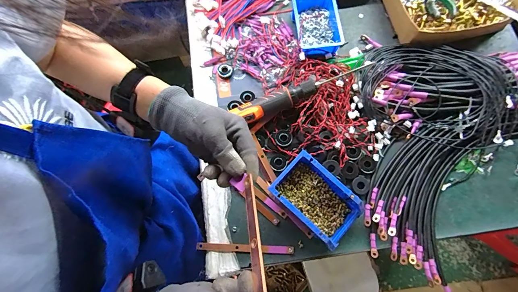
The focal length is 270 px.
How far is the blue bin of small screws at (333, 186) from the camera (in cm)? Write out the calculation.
Edges: (284, 169), (349, 228)
Physical size ≈ 16.4 cm
Apparent size = sqrt((349 - 284)^2 + (228 - 169)^2) = 88 px
Distance from the camera = focal length * physical size / apparent size = 270 * 16.4 / 88 = 50.3 cm
